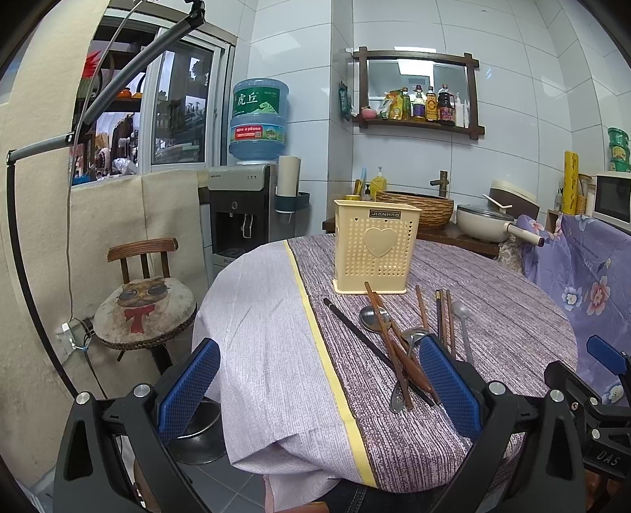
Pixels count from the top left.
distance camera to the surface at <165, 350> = 24 inches
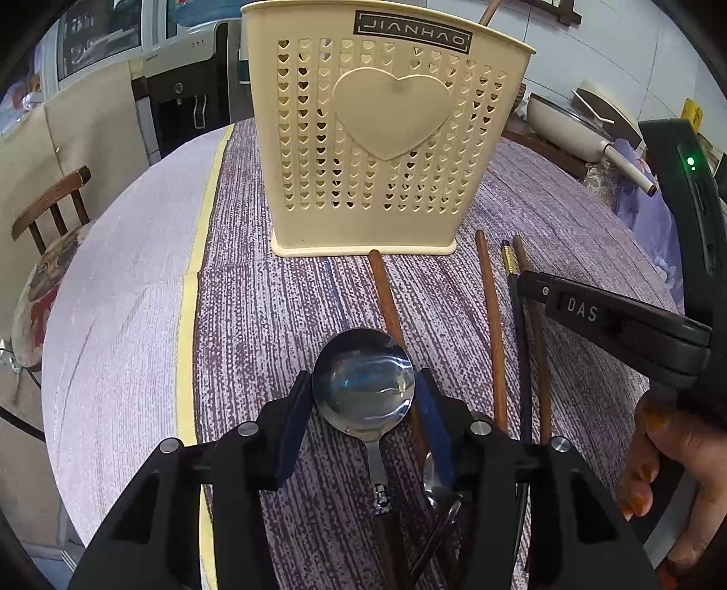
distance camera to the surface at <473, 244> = 8 inches
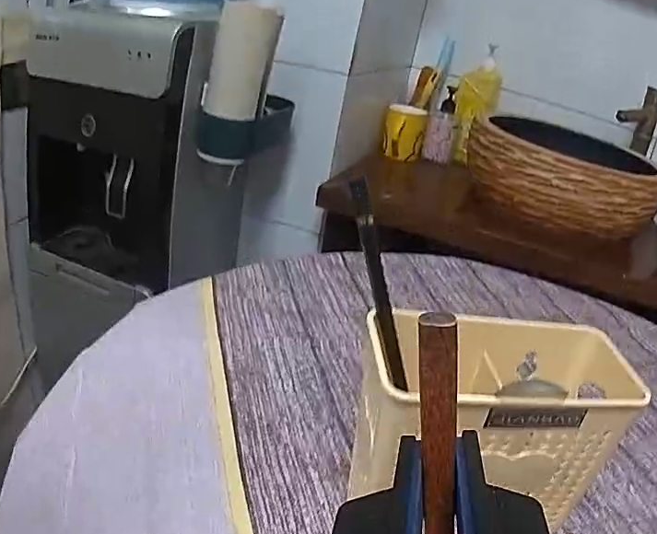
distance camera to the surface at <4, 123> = 32 inches
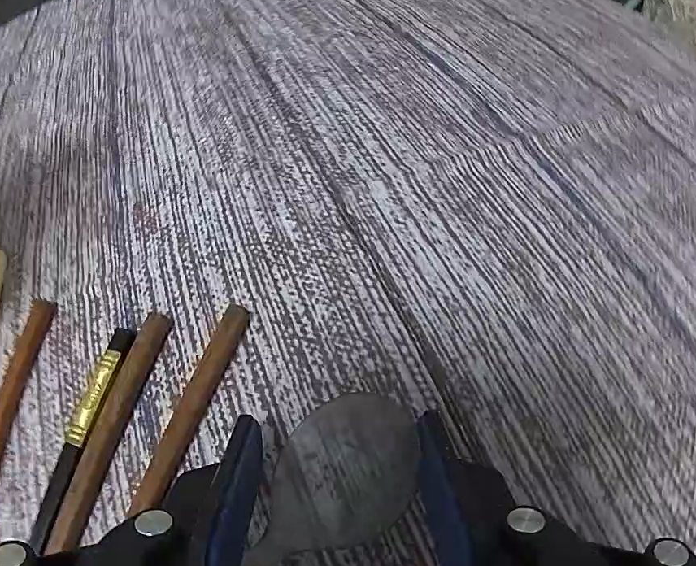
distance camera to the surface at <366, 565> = 4 inches
